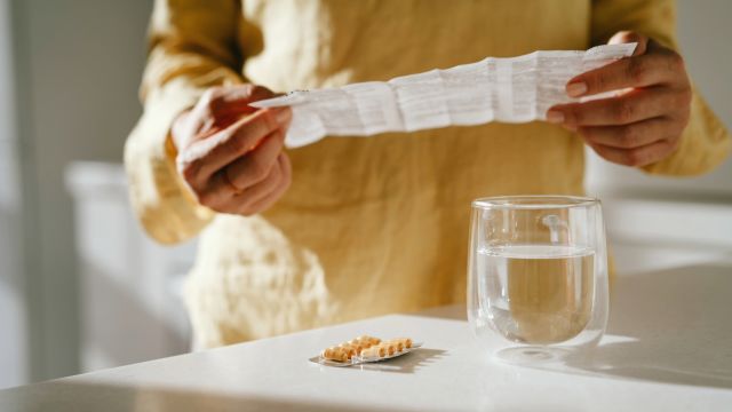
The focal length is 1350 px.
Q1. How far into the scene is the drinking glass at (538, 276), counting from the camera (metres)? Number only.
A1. 0.83

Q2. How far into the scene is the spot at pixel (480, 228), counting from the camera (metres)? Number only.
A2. 0.86

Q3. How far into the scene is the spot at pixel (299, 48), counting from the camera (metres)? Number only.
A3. 1.18

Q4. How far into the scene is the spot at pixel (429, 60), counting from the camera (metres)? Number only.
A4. 1.17

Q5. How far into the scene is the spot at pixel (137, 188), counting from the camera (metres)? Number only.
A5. 1.22

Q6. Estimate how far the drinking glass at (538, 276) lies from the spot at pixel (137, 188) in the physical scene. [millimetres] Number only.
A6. 500

